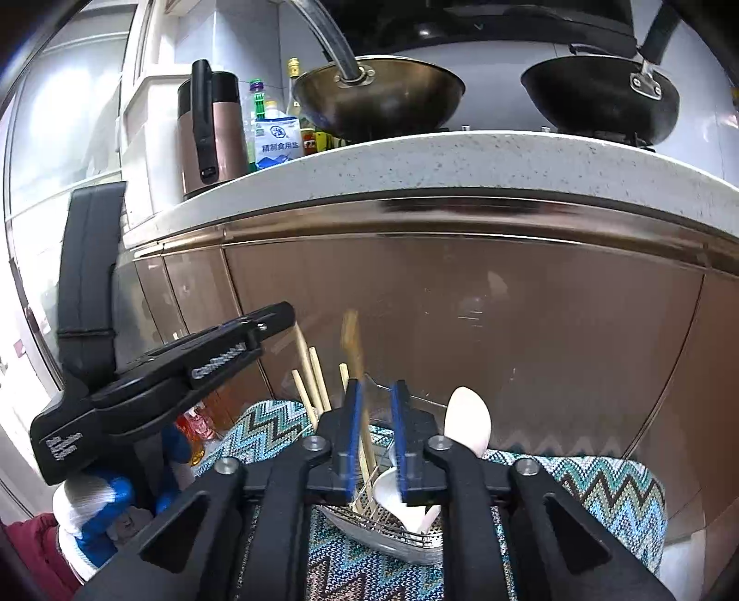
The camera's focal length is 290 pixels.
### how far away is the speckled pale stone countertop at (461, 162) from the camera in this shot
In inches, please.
about 7.1 inches

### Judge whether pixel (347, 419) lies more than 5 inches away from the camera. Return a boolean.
false

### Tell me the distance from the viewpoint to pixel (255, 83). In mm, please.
about 459 millimeters

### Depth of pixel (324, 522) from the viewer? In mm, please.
about 249 millimeters

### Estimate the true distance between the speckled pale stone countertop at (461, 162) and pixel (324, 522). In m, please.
about 0.366 meters

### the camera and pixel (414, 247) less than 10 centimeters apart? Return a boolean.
false

